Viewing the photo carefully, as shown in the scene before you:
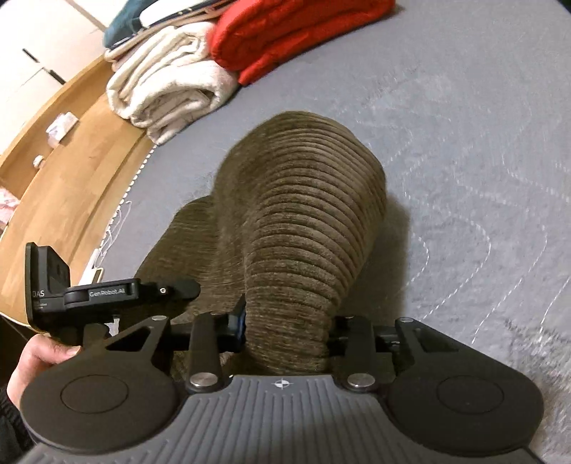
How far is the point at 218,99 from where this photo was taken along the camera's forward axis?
766mm

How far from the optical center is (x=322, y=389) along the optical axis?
57 millimetres

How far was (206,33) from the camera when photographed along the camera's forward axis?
622mm

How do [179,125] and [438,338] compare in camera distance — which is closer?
[438,338]

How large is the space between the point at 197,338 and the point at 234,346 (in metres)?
0.021

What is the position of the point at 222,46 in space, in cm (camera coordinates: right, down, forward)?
(-19.6, -59.2, 61.2)

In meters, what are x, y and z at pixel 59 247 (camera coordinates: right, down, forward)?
(-1.024, 0.001, 0.870)

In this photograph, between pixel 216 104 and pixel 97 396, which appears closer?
pixel 97 396

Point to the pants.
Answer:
(306, 213)

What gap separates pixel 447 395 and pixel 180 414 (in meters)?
0.060

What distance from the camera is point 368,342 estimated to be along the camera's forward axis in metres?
0.079

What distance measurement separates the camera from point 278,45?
628mm

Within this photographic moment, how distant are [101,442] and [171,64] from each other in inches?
40.85

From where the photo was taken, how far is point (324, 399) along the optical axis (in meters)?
0.053

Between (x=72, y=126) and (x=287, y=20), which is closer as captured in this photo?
(x=287, y=20)

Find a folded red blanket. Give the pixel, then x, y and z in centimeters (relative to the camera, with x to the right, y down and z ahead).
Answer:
(285, 32), at (-0.9, -61.7, 58.7)

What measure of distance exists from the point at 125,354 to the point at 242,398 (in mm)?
37

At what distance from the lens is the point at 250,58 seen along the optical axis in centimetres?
67.3

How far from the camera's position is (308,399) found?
53 millimetres
